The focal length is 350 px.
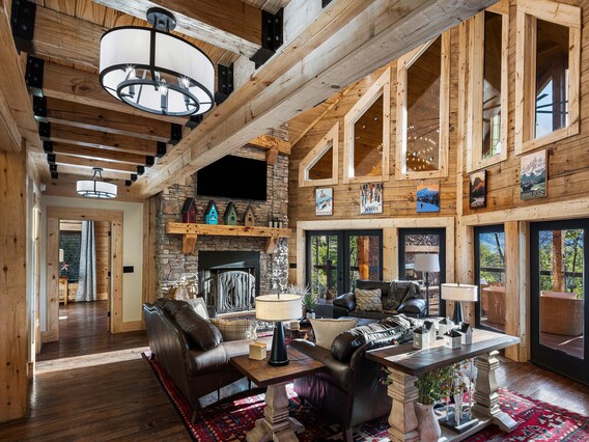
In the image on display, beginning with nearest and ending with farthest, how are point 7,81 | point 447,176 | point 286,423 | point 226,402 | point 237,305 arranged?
point 7,81 < point 286,423 < point 226,402 < point 447,176 < point 237,305

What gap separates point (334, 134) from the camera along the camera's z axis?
7824 millimetres

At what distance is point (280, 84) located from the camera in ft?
7.28

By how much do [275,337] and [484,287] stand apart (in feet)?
14.3

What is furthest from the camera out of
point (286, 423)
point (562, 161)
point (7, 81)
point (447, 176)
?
point (447, 176)

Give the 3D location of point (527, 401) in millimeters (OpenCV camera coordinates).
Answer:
(2490, 1923, 3667)

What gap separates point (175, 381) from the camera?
12.4ft

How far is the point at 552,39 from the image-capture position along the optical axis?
15.3 feet

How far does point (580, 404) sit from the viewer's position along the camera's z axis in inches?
142

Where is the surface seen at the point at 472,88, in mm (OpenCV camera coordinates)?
(3038, -2258, 5884)

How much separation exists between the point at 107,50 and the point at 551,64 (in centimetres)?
548

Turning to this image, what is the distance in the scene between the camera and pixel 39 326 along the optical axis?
5795mm

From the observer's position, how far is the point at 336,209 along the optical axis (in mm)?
7690

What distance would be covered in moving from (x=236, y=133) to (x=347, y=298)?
14.5ft

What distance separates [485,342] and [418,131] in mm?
4777

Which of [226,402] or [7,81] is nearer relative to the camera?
[7,81]

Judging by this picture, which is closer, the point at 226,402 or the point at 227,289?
the point at 226,402

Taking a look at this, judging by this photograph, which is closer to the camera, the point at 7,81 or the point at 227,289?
the point at 7,81

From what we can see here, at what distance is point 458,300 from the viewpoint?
3835mm

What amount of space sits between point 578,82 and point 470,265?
10.0ft

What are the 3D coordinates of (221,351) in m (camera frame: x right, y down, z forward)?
(-0.70, 1.25, 3.37)

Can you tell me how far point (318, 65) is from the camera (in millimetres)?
1904

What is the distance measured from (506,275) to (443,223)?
1475mm
